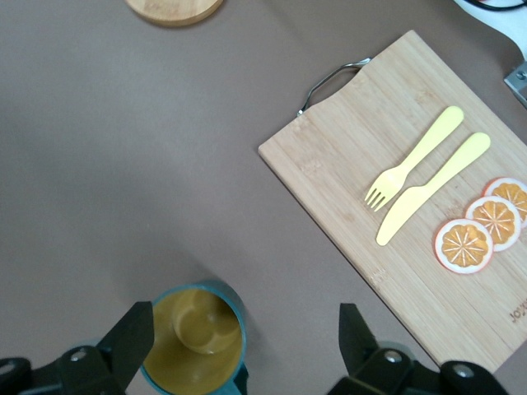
Input: How should the jaws travel relative to themselves to get to the cup at (196, 355), in inches?
Output: 2.3 to the left, 4.1 down and 5.6 forward
Input: how far forward along the tool axis is the handle at (450, 117) relative to the finger tips
(Unit: inches) Digits only.
Output: 8.1
Input: How far is the handle at (450, 117) displaced sideways from the gripper fingers, in inches?
Output: 8.6 to the right
Input: I'm the arm. In my wrist camera, how far is the handle at (450, 117) above or below where I'm pointing, in inches?
Output: 5.5 up
